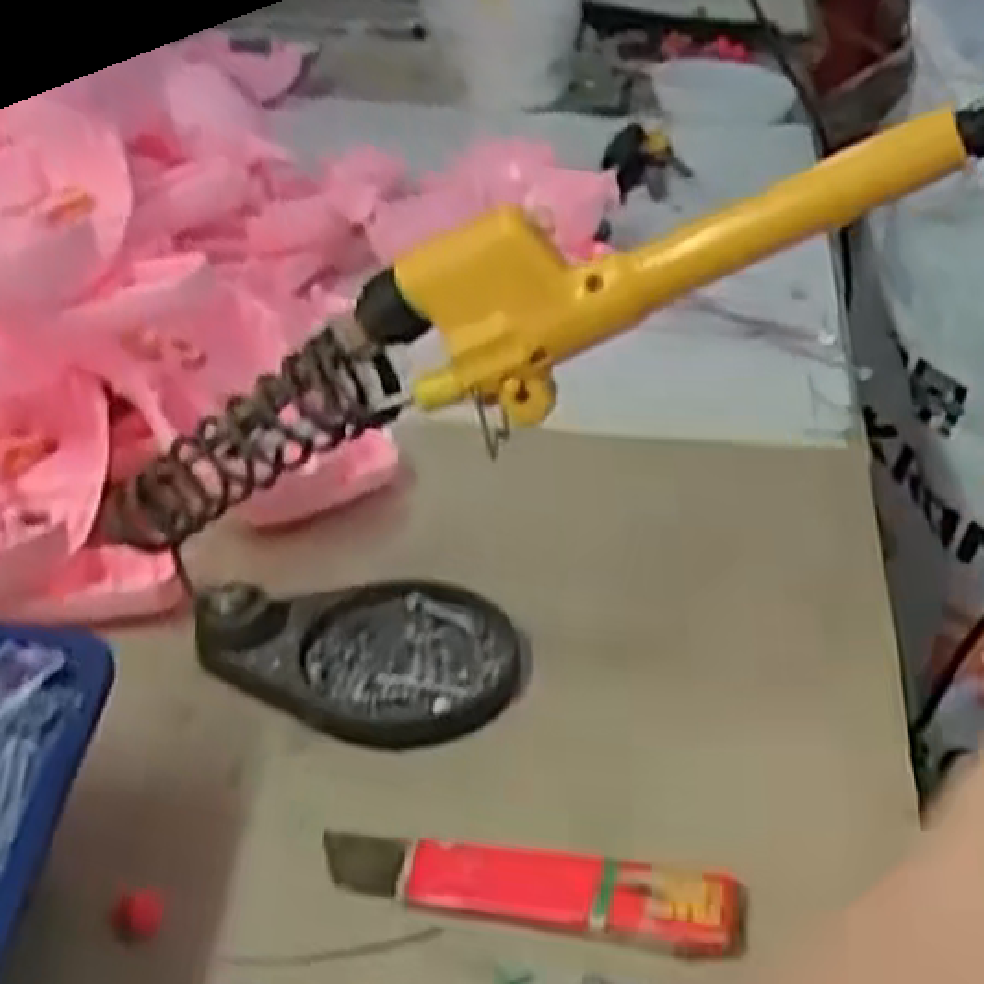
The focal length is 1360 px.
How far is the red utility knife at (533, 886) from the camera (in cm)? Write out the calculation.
Edge pixels: (326, 859), (745, 921)
Physical size across the view ~ 10.6 cm
Size in pixels = sqrt((745 - 326)**2 + (921 - 859)**2) = 424 px
Distance = focal length * physical size / size in pixels = 1360 * 10.6 / 424 = 34.0 cm
